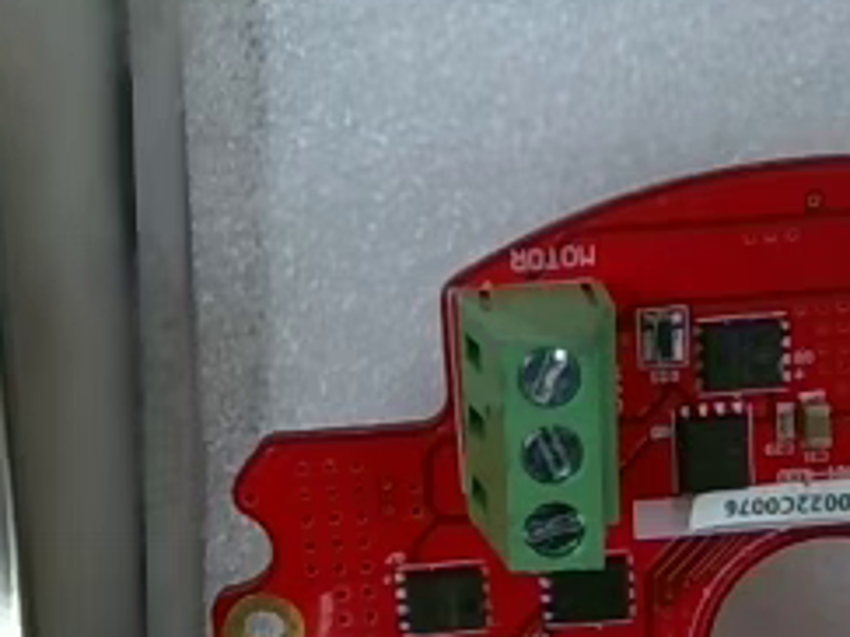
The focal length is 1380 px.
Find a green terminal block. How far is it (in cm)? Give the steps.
Position in the image: (536, 386)
Edges: (538, 285), (538, 572)
Apparent span = 572 - 285 = 287 px
Real span ~ 2.2 cm
Depth = focal length * real span / apparent span = 1380 * 2.2 / 287 = 10.6 cm
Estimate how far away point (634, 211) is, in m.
0.110
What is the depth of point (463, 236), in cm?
12.0
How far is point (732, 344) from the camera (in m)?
0.109
